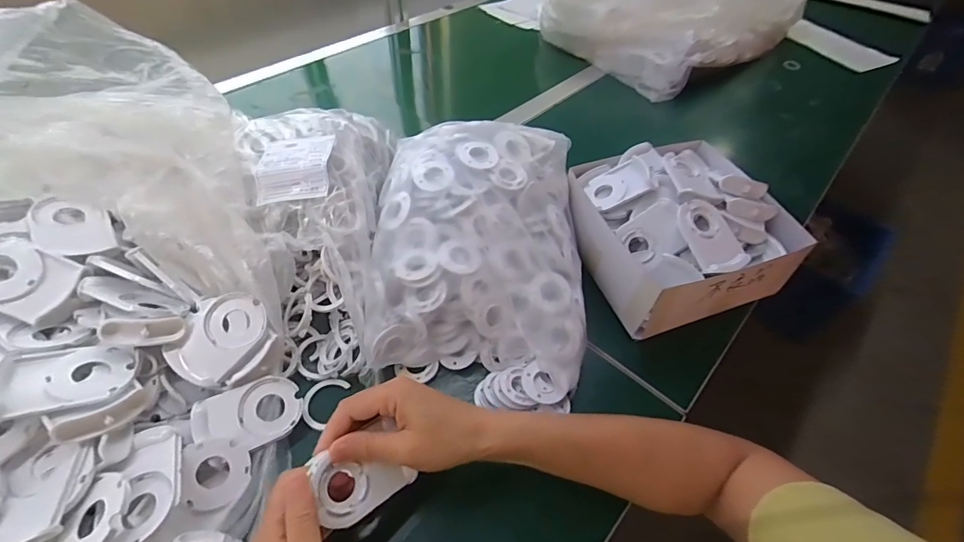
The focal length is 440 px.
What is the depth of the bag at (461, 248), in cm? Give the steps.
Opposite edges: (481, 120), (483, 406)
Real size ≈ 32.1 cm
Apparent size = √((483 - 481)² + (406 - 120)²) = 286 px
Depth = focal length · real size / apparent size = 440 · 32.1 / 286 = 49.4 cm
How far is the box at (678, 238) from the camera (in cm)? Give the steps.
Opposite edges: (587, 270), (779, 203)
Real size ≈ 24.3 cm
Apparent size = √((779 - 587)² + (270 - 203)²) = 203 px
Depth = focal length · real size / apparent size = 440 · 24.3 / 203 = 52.7 cm
